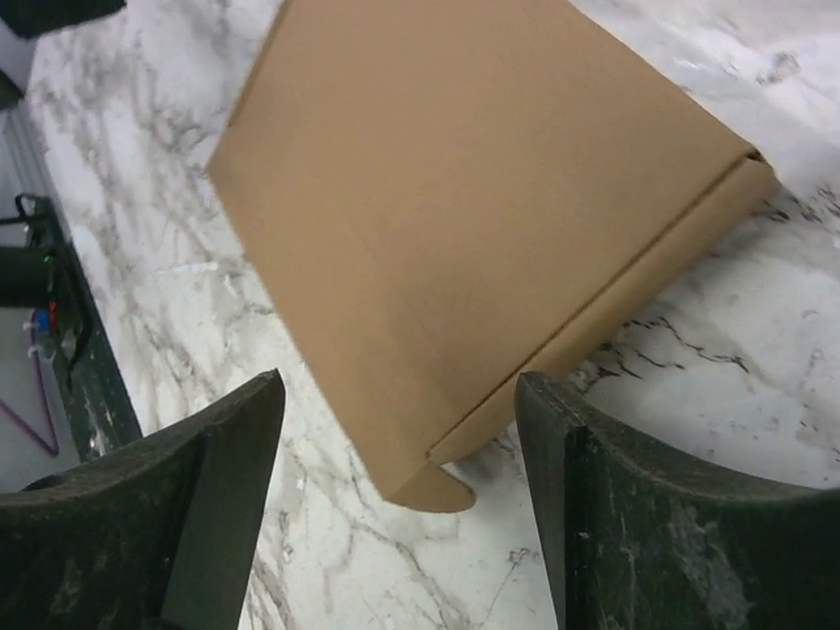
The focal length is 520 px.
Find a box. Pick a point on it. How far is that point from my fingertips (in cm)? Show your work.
Where the fingertips would meet: at (398, 380), depth: about 14.9 cm
Box: at (462, 184), depth: about 17.2 cm
Ahead = object depth - fingertip depth = 17.2 - 14.9 = 2.3 cm
Right of the fingertips: about 2.0 cm
Down from the fingertips: about -6.2 cm
Total distance = sqrt(ahead^2 + right^2 + down^2) = sqrt(2.3^2 + 2.0^2 + (-6.2)^2) = 6.9 cm
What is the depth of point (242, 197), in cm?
24.8
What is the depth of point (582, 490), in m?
0.093
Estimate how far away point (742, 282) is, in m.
0.146
